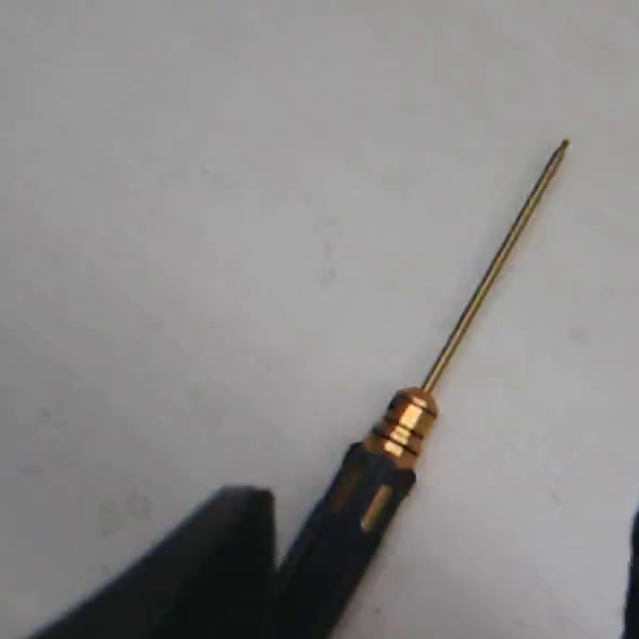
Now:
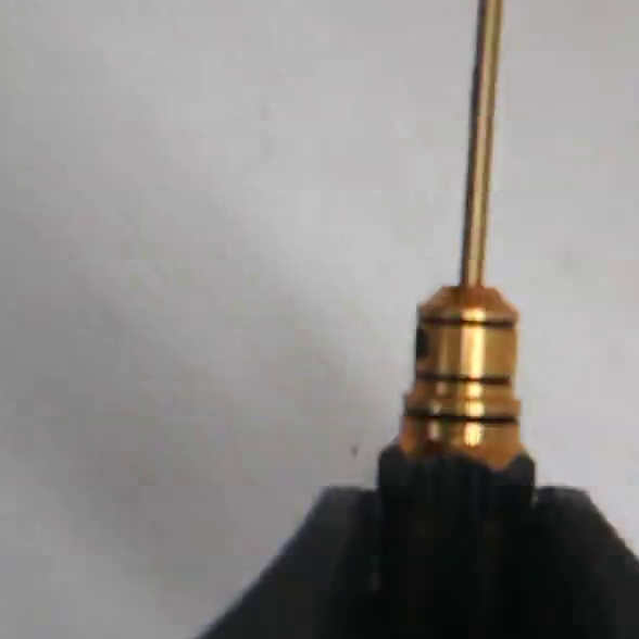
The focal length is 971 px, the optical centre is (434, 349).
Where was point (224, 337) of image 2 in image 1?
[316, 446]
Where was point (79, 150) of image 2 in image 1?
[214, 326]
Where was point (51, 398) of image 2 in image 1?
[198, 498]
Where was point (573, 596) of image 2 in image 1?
on the gripper
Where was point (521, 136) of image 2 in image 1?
[515, 288]
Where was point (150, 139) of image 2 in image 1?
[261, 314]
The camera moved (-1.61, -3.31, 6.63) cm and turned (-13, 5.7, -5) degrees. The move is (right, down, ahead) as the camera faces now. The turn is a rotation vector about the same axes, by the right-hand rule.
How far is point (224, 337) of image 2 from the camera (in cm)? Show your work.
Match in image 1: (316, 446)
Lens distortion: small
With the camera's turn undone = (316, 446) rotated by (13, -5.7, 5) degrees = (217, 209)
Disparity in y = 209 - 337 = -128 px
Pixels from centre = 209 - 349 = -140 px
Depth = (focal length × move down - pixels from centre × move ahead) / disparity = (971 × (-3.31) - (-140) × 6.63) / (-128) = (-3214.01 - (-928.2)) / (-128) = -2285.81 / (-128) = 17.9 cm
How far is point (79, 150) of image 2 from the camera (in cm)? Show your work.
Match in image 1: (214, 326)
Lens distortion: small
With the camera's turn undone = (214, 326) rotated by (13, -5.7, 5) degrees = (113, 71)
Disparity in y = 71 - 150 = -79 px
Pixels from centre = 71 - 349 = -278 px
Depth = (focal length × move down - pixels from centre × move ahead) / disparity = (971 × (-3.31) - (-278) × 6.63) / (-79) = (-3214.01 - (-1843.14)) / (-79) = -1370.87 / (-79) = 17.4 cm
